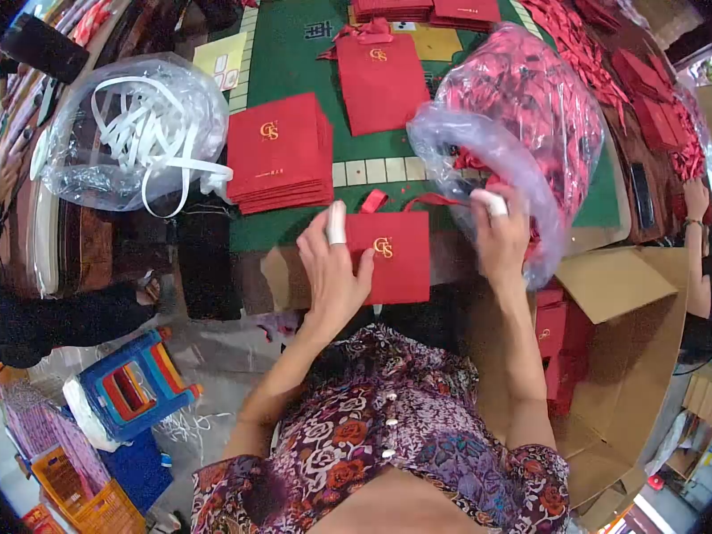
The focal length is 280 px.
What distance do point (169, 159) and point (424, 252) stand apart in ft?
1.183

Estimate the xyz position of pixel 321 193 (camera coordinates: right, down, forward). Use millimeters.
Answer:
(-49, -104, 376)

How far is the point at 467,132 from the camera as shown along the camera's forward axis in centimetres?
31.9

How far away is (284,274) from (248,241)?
0.080 metres

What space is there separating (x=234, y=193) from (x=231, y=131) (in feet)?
0.336

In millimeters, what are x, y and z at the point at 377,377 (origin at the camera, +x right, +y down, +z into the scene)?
(30, 156, 365)

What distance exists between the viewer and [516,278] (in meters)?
0.314

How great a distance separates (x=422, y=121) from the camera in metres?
0.370

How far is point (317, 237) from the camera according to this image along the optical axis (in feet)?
1.107

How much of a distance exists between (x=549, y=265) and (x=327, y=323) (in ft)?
1.161

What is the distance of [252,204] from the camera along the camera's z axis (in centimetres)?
37.4

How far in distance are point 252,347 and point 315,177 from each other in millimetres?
782

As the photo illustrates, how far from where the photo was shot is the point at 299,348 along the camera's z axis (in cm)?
34.8

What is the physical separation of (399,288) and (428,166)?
190mm

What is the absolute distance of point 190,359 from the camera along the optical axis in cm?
90.9

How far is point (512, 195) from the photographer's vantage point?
0.980 feet

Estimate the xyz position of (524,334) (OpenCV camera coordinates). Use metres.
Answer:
(0.240, 0.097, 0.329)

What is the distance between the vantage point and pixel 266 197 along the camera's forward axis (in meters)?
0.366
